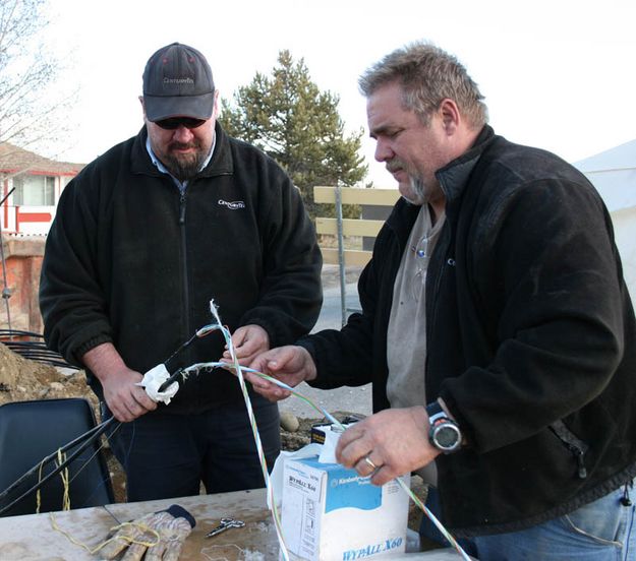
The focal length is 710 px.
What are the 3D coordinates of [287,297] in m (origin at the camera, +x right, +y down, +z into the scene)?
(-0.12, 0.07, 2.91)

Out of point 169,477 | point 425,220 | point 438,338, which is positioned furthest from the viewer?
point 169,477

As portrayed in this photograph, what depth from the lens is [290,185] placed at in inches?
123

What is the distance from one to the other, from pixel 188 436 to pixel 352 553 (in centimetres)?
118

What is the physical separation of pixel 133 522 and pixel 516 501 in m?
1.10

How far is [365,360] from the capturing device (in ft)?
8.32

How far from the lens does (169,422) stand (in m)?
2.90

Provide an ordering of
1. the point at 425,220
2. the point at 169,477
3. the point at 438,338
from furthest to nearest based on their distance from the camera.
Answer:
the point at 169,477
the point at 425,220
the point at 438,338

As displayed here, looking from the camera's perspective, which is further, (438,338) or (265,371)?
(265,371)

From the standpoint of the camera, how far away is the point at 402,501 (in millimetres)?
2021

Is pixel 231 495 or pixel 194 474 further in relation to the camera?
pixel 194 474

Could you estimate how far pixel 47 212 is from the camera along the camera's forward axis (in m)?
34.3

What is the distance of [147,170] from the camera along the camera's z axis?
2.92 metres

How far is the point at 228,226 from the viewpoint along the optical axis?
2.94 metres

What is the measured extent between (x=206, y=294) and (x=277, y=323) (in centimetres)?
33

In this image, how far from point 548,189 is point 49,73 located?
18808mm

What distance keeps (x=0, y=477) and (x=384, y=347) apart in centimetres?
177

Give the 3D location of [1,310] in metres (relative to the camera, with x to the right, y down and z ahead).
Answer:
(-4.86, 0.46, 10.97)

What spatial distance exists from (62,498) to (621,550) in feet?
7.41

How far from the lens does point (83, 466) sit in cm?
299

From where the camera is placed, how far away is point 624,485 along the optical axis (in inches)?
71.6

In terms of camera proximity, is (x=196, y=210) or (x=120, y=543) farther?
(x=196, y=210)

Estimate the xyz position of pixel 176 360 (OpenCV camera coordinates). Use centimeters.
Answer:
(-56, 31, 281)
